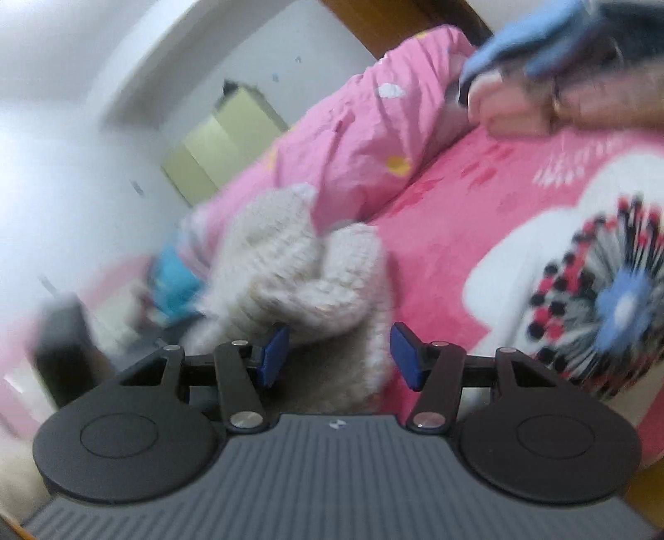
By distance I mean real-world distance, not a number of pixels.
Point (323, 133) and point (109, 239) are 1.69 m apart.
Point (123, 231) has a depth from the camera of 1.74 m.
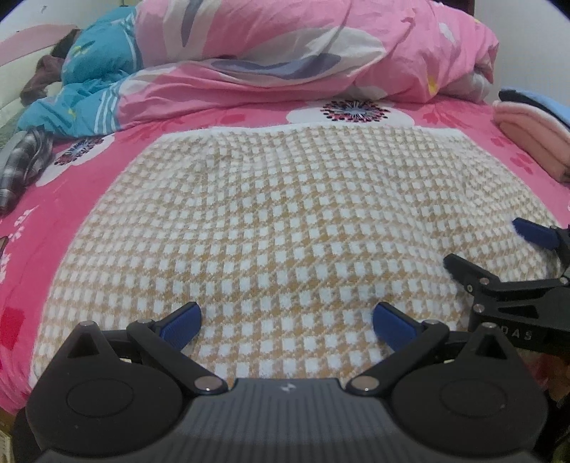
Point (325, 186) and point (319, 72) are 0.35 m apart.
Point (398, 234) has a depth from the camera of 0.17 m.
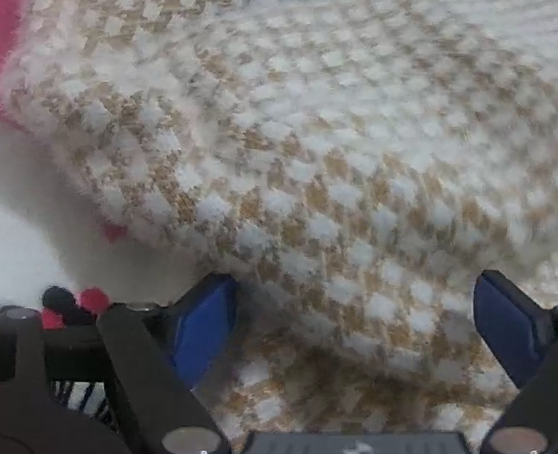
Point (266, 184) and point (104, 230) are 0.09 m apart.
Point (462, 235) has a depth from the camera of 0.14 m.
